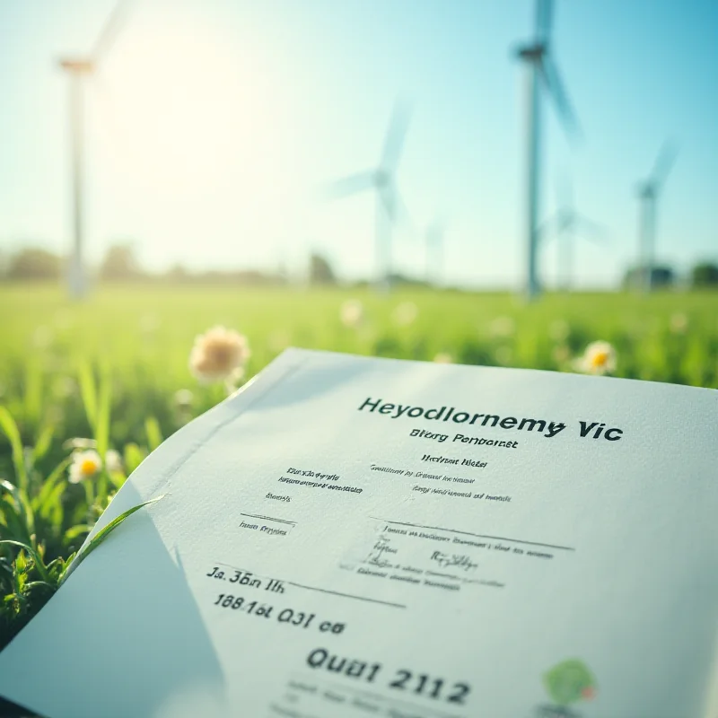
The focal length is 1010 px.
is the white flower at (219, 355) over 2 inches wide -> no
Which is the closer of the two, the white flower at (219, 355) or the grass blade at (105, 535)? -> the grass blade
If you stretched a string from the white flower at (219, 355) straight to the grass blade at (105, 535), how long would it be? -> 8.0 inches
